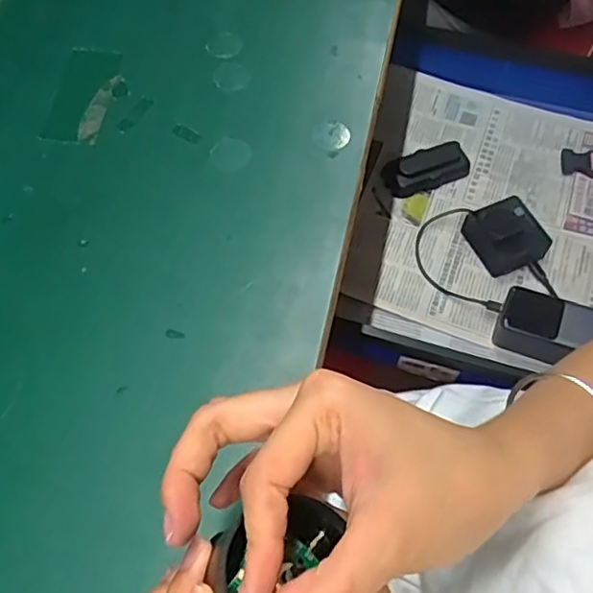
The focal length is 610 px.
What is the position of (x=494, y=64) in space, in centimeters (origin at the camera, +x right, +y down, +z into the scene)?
(26.8, -31.4, 83.1)

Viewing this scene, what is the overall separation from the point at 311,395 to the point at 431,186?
1.956 feet

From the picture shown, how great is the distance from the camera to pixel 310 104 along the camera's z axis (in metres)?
0.490

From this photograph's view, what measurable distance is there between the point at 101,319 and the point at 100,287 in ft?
0.078

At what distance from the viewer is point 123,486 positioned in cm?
34.5

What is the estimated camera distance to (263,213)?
43.9cm

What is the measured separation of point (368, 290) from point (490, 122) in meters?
0.327

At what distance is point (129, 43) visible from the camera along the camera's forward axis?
1.668ft

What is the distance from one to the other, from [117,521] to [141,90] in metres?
0.328

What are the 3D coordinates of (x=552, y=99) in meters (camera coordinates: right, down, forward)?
(0.352, -0.272, 0.845)

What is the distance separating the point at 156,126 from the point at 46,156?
3.36 inches

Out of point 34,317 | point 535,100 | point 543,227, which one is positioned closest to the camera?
point 34,317

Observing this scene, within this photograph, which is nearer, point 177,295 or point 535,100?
point 177,295

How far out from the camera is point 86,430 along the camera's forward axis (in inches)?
14.10

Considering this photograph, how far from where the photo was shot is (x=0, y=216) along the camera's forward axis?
17.15 inches

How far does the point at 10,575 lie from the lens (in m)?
0.323

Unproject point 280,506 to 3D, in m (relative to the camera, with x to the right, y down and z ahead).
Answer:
(-0.005, 0.070, 0.205)

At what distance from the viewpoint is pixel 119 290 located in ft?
1.320

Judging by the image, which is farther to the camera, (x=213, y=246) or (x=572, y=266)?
(x=572, y=266)

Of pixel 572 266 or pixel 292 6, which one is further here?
pixel 572 266

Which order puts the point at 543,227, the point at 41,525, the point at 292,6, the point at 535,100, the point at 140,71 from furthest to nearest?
the point at 535,100
the point at 543,227
the point at 292,6
the point at 140,71
the point at 41,525

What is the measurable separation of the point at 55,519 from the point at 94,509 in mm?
21

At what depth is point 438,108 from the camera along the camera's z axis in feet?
2.733
